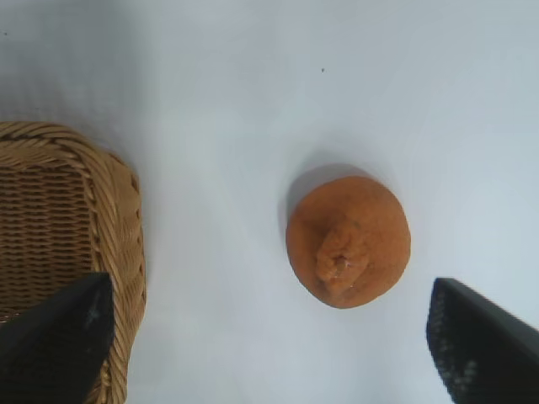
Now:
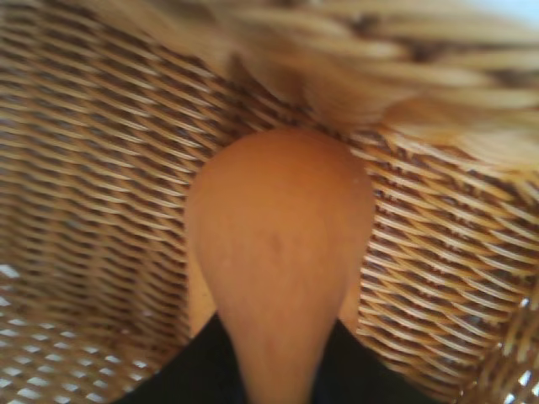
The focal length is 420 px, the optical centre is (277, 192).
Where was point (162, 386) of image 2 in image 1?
on the gripper
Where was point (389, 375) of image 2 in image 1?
on the gripper
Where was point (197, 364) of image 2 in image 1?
on the gripper
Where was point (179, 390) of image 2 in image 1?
on the gripper
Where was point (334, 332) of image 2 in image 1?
on the gripper
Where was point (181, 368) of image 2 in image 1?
on the gripper
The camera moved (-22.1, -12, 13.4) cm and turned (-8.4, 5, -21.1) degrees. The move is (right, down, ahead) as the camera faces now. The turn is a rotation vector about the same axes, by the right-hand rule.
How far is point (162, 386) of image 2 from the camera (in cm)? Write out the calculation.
Same point in image 1: it moves with the camera, so can't triangulate
Depth by eye ≈ 6.5 cm
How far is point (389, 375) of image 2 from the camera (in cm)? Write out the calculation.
Same point in image 1: it moves with the camera, so can't triangulate
Depth by eye ≈ 6.9 cm
